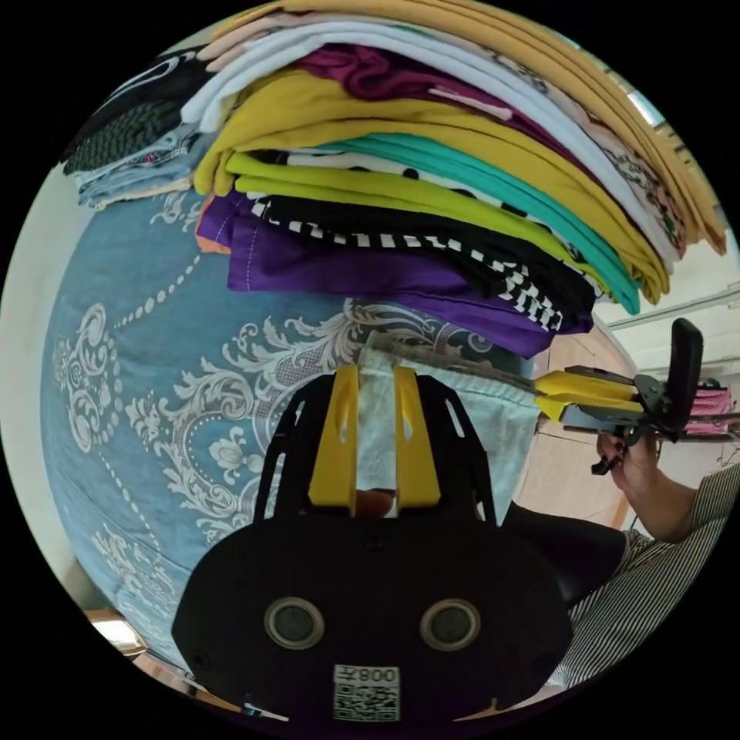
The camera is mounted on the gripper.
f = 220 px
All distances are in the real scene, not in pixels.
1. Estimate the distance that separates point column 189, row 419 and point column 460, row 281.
Approximately 0.475 metres.
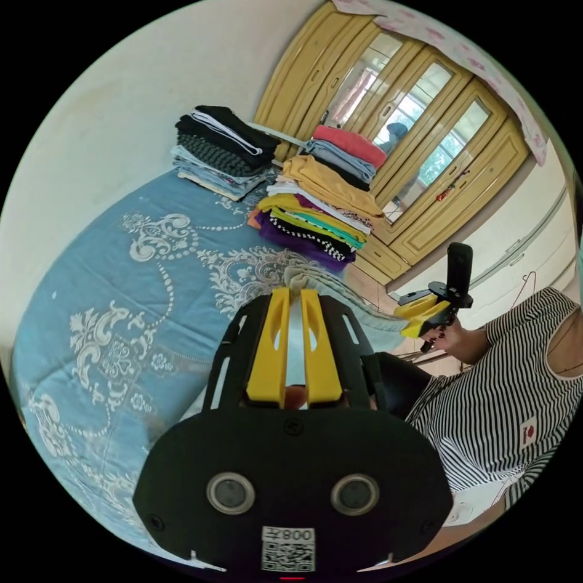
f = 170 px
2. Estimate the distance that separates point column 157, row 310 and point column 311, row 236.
Approximately 0.844 metres.
